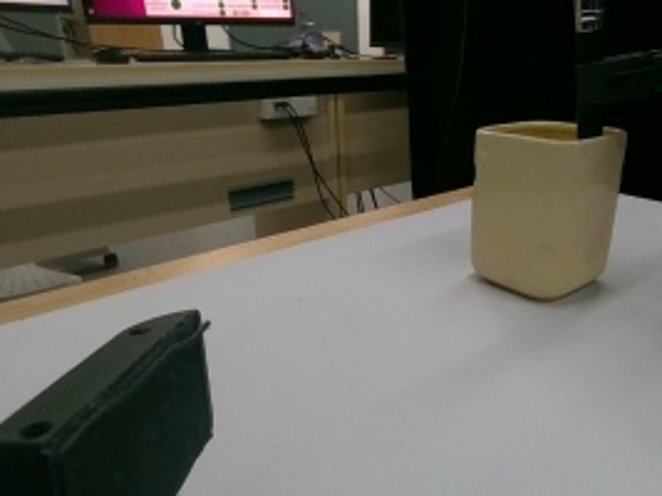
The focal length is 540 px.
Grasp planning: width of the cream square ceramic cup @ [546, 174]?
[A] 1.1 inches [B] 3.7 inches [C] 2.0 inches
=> [B]
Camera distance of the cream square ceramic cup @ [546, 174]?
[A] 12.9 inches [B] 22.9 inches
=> [A]
